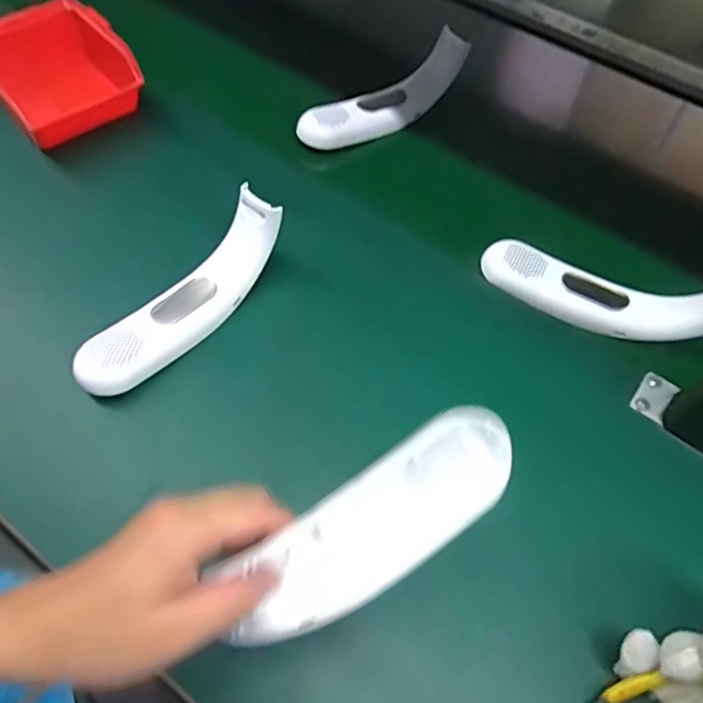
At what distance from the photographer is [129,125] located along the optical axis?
640mm

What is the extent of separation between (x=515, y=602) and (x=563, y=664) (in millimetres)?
50

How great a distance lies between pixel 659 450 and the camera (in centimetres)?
41.1

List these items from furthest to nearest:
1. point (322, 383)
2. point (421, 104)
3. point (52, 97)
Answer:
point (322, 383) → point (421, 104) → point (52, 97)

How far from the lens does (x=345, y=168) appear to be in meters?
0.609

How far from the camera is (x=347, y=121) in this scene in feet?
1.928

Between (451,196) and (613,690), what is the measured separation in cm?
46.6

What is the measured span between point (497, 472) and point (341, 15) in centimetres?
130.9

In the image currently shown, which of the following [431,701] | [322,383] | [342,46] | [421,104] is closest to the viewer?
[431,701]

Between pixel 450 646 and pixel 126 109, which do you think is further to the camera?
pixel 126 109

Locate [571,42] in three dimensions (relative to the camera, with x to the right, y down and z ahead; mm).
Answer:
(288, -402, 755)

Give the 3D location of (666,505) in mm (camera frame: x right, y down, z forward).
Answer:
(230, 113, 392)

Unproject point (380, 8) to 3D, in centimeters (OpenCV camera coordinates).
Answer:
(6.2, -72.0, 122.9)

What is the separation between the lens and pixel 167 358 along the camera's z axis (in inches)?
16.90

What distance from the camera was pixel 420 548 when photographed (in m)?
0.269

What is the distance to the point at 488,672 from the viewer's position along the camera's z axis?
37.5 cm

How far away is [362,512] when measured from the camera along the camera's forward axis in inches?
10.53

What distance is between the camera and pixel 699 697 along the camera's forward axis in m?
0.298

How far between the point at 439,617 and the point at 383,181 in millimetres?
438

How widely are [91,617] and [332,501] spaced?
11.8 centimetres

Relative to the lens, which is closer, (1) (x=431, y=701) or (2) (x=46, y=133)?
(1) (x=431, y=701)

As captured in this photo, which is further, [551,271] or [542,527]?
[551,271]

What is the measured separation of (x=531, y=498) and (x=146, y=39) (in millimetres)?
637
